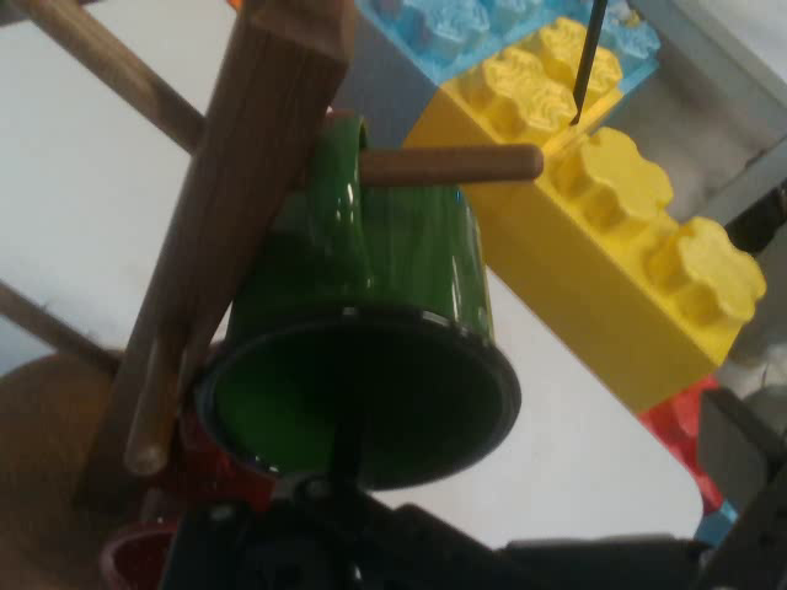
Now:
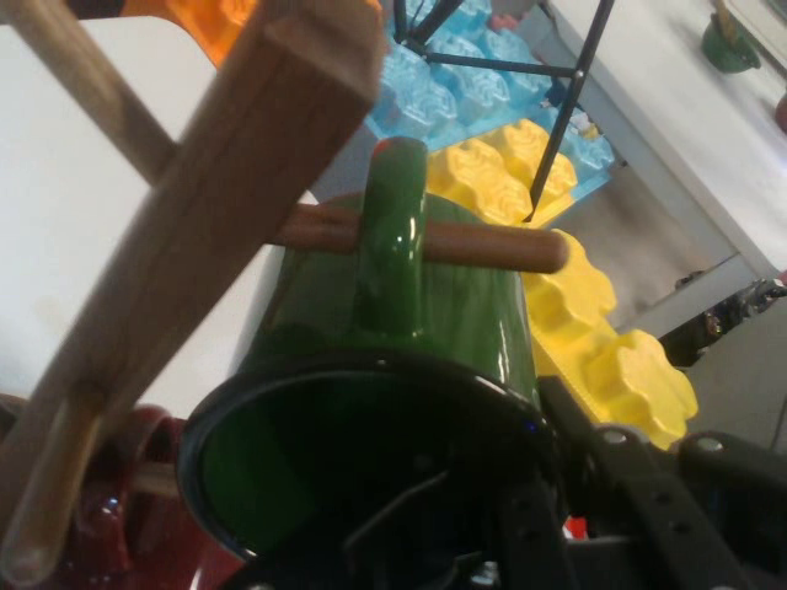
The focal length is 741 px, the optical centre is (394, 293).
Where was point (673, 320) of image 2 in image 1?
[739, 203]
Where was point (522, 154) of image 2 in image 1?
[561, 55]
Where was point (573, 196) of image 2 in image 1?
[621, 90]
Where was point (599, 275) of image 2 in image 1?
[653, 168]
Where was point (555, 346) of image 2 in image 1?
[614, 244]
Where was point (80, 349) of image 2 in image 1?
[159, 296]
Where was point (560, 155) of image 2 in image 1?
[601, 50]
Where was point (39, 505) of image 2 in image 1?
[148, 416]
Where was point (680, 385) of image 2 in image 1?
[747, 268]
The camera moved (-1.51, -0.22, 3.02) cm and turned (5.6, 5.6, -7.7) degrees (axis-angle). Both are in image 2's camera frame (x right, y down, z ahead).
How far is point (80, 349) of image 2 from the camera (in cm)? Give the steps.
In image 1: (159, 296)
Lens distortion: small
With the camera's turn undone = (159, 296) rotated by (-5.6, -5.6, 7.7) degrees = (73, 332)
Disparity in y = 332 − 349 = -17 px
Pixels from centre = 332 − 293 = 39 px
Depth = (focal length × move down − pixels from centre × move ahead) / disparity = (741 × (-0.22) − 39 × 3.02) / (-17) = (-163.02 − 117.78) / (-17) = -280.8 / (-17) = 16.5 cm
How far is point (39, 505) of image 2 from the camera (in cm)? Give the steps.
In image 1: (148, 416)
Lens distortion: small
With the camera's turn undone = (148, 416) rotated by (-5.6, -5.6, 7.7) degrees = (39, 457)
Disparity in y = 457 − 505 = -48 px
Pixels from centre = 457 − 293 = 164 px
Depth = (focal length × move down − pixels from centre × move ahead) / disparity = (741 × (-0.22) − 164 × 3.02) / (-48) = (-163.02 − 495.28) / (-48) = -658.3 / (-48) = 13.7 cm
